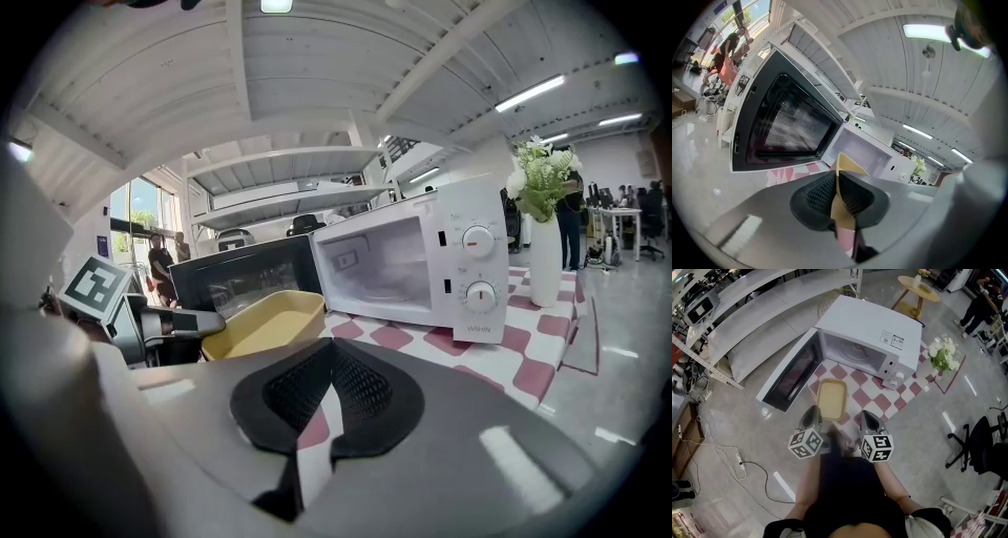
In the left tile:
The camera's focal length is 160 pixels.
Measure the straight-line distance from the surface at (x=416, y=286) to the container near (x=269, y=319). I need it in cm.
35.7
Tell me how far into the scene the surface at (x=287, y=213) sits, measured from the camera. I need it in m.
1.666
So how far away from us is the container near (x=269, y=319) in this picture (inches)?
9.7
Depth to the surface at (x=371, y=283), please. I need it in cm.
53.3
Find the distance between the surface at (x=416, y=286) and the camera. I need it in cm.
38.9
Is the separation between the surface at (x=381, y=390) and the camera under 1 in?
Nope.
